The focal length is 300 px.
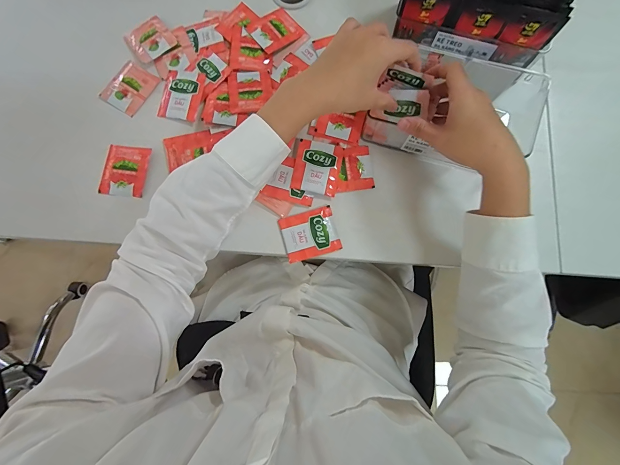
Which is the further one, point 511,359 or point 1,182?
point 1,182

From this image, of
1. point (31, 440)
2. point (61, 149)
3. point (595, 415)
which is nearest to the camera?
point (31, 440)

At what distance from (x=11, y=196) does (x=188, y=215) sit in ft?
4.748

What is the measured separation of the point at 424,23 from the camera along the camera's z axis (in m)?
0.408

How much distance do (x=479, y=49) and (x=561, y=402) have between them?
1.233 m

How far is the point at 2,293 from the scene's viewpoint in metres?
1.267

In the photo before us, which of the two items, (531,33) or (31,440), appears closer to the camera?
(31,440)

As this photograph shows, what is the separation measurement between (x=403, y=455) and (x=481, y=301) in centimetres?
19.7

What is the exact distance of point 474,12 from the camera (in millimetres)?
382

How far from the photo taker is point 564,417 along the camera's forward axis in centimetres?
103.0

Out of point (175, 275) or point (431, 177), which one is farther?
point (431, 177)

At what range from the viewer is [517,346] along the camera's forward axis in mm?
327

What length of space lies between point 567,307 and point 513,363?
0.525 metres

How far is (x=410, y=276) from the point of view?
573mm

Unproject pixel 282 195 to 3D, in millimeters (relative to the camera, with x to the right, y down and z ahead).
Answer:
(-39, -52, 423)

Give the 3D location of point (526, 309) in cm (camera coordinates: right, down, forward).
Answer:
(22.9, 8.1, 31.9)

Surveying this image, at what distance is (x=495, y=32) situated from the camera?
1.292ft

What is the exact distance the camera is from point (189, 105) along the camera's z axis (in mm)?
450

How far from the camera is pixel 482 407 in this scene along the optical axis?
0.274 m

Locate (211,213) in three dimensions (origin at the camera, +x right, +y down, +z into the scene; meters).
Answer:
(-0.104, -0.020, 0.317)

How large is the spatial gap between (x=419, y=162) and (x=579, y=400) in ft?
3.845

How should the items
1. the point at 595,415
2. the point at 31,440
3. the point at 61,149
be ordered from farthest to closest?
the point at 61,149, the point at 595,415, the point at 31,440

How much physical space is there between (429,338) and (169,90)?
2.165ft
